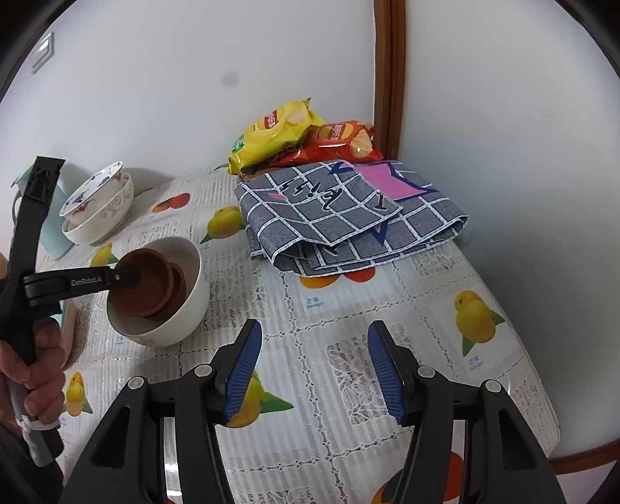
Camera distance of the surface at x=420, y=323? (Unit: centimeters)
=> 21.0
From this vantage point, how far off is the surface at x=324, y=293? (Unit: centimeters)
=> 24.4
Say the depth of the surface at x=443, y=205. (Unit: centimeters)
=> 26.4
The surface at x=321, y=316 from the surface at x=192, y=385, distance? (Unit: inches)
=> 6.6
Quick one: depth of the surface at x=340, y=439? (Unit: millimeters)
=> 151
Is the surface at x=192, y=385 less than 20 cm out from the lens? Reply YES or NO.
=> YES.
